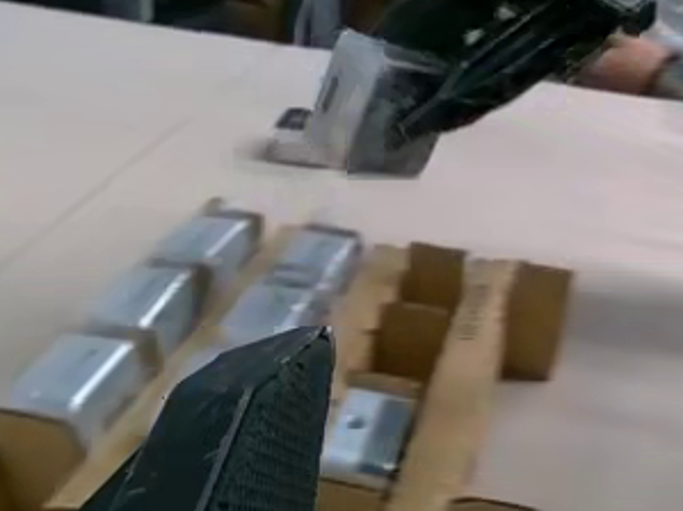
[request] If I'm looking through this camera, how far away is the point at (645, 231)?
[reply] 48.9 centimetres.
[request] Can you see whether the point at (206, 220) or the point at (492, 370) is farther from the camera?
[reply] The point at (206, 220).
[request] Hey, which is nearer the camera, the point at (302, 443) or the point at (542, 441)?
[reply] The point at (302, 443).
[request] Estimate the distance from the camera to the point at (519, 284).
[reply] 35.4 centimetres.
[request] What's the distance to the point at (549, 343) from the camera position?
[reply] 35.4 centimetres.
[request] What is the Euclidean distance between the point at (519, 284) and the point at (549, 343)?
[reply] 2.7 centimetres.
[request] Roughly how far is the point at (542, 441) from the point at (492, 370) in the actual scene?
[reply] 3.9 centimetres.
